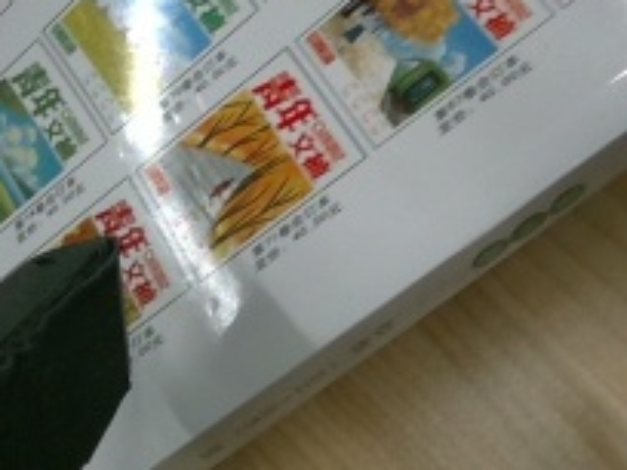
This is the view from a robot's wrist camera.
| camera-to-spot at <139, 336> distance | 10.5 cm |
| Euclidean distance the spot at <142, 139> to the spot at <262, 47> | 2.6 cm |
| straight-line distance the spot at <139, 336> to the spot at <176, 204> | 2.1 cm |
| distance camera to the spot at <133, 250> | 10.8 cm |
